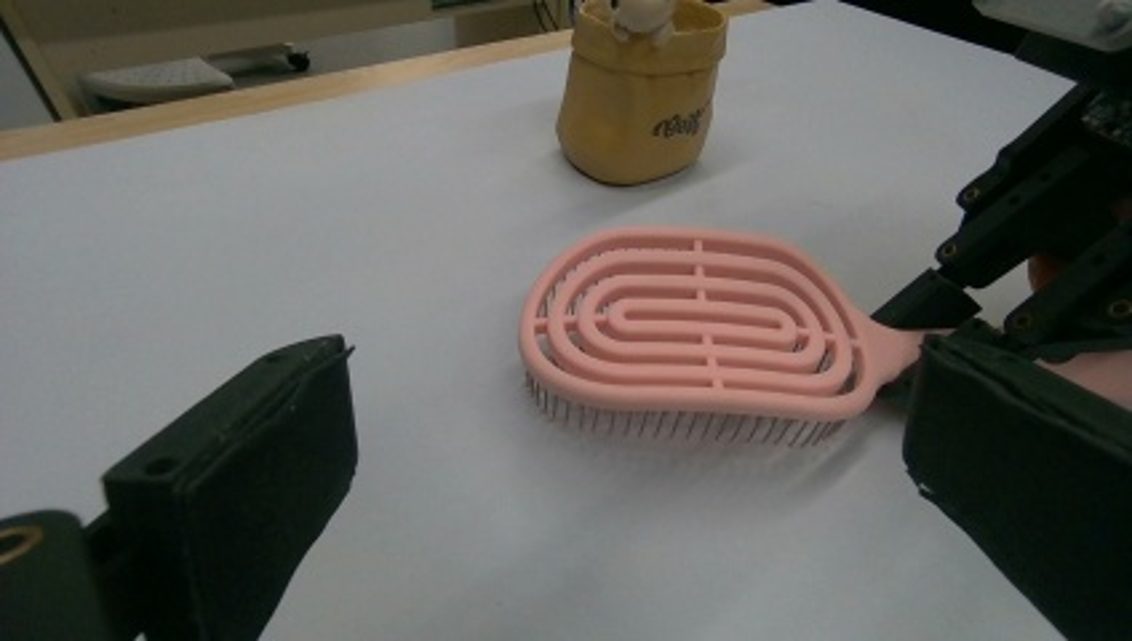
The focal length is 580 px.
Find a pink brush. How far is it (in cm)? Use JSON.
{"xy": [698, 337], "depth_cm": 18.7}
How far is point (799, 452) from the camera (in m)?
0.194
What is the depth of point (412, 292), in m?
0.243
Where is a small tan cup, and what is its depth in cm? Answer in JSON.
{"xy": [634, 116], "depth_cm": 28.7}
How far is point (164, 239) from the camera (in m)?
0.262
